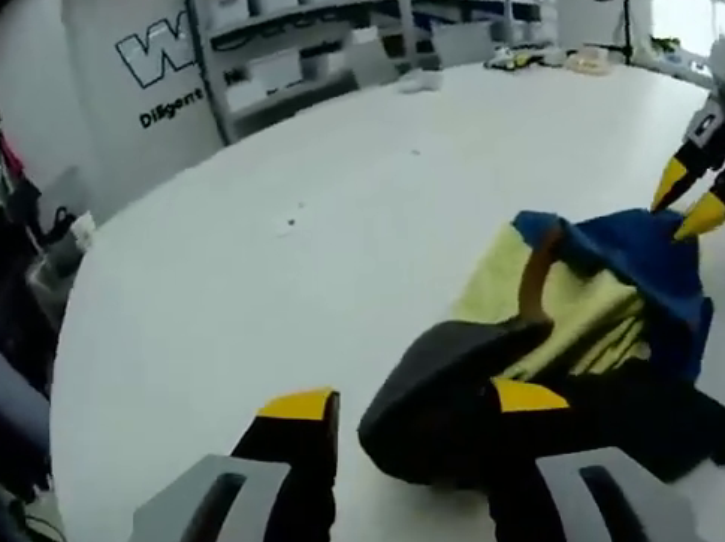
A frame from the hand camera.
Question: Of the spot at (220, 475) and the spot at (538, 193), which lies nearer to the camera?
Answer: the spot at (220, 475)

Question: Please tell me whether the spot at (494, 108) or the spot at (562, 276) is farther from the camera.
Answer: the spot at (494, 108)

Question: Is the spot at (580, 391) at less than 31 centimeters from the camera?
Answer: yep

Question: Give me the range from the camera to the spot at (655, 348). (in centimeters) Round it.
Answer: about 15 centimeters

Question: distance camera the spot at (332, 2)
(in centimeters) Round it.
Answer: about 152 centimeters

